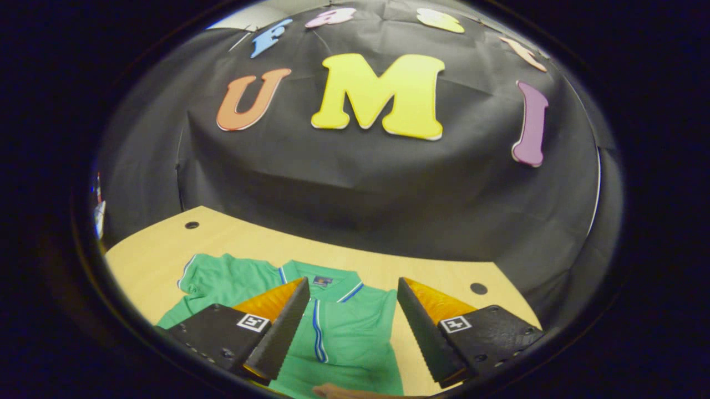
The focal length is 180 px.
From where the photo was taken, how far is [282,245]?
17.59 inches

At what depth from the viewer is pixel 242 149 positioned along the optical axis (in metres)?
0.460

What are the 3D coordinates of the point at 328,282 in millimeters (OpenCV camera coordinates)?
(-57, 180, 323)

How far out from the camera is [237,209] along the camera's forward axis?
0.549 meters

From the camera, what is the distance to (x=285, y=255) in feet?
1.322

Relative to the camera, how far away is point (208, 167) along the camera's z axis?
0.508 metres

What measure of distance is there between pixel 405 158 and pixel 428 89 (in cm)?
22.6

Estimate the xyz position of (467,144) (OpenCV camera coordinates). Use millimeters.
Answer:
(270, -165, 347)

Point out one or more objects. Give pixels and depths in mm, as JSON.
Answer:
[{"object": "button placket", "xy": [317, 327], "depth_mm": 211}]

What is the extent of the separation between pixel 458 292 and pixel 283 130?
0.664 metres

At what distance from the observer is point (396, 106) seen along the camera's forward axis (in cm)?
36.1

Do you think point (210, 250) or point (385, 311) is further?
point (210, 250)

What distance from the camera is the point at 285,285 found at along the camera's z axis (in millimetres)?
122

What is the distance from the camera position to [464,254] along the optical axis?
18.24 inches

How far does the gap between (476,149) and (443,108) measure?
0.143 meters

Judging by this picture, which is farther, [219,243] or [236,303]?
[219,243]

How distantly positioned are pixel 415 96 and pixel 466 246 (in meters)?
0.500

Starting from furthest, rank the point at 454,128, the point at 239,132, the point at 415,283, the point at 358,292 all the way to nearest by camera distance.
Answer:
the point at 239,132, the point at 454,128, the point at 358,292, the point at 415,283
